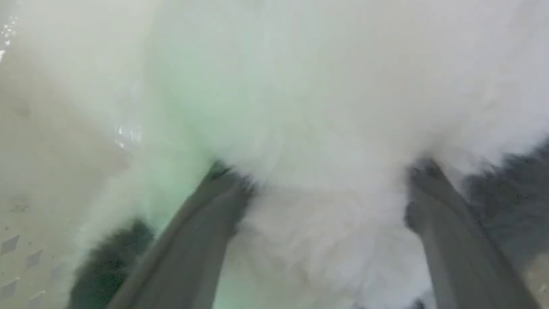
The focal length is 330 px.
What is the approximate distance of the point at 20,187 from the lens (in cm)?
18.0

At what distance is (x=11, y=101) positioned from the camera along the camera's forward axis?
17.8 centimetres

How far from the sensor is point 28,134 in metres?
0.181

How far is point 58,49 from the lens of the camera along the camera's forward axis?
6.63 inches

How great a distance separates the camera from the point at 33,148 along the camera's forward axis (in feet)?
0.592

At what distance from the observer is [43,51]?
0.556 feet

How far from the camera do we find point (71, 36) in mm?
166
